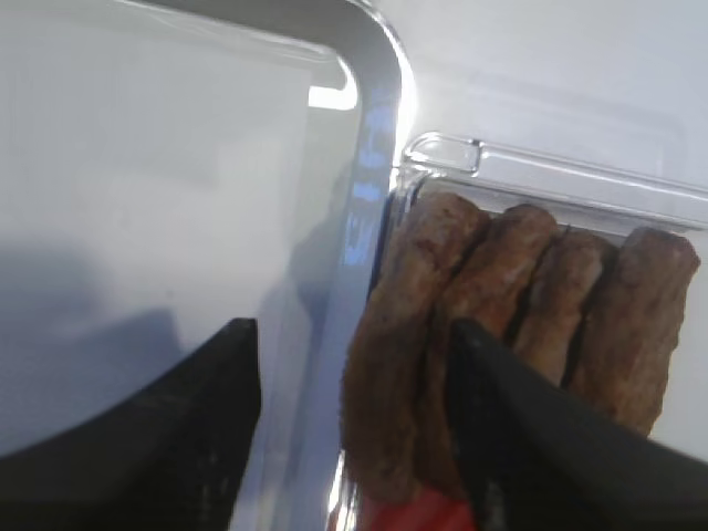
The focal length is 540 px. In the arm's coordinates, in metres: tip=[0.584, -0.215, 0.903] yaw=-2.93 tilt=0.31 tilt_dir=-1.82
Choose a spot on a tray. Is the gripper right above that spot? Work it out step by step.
Tray: at (635, 201)
Going straight down, the gripper lands at: (352, 354)
Offset right in the image ≈ 0.121 m
Offset up in the image ≈ 0.035 m
Image right, in the arm's axes = (cos(yaw), sin(yaw)) = (cos(-2.93), sin(-2.93)) = (-0.978, -0.210)
Image up, in the arm's axes = (-sin(yaw), cos(yaw)) = (0.210, -0.978)
Move = offset right × image right + offset up × image up = 0.121 × (-0.978, -0.210) + 0.035 × (0.210, -0.978) = (-0.111, -0.060) m
New position = tip + move = (0.584, -0.215) + (-0.111, -0.060) = (0.473, -0.275) m
Distance to move = √((-0.111)² + (-0.060)²) = 0.126 m
Lined up (within 0.02 m)? 0.126 ≥ 0.02, so no
